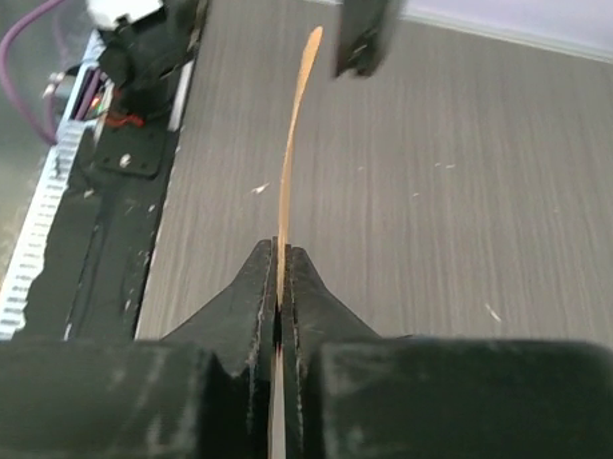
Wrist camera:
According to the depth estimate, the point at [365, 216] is 23.7 inches from the camera.
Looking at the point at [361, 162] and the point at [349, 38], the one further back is the point at [361, 162].
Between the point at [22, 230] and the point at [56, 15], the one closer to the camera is the point at [22, 230].
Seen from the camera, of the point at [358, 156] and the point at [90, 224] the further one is the point at [358, 156].
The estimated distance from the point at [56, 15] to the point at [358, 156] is 16.4 inches.
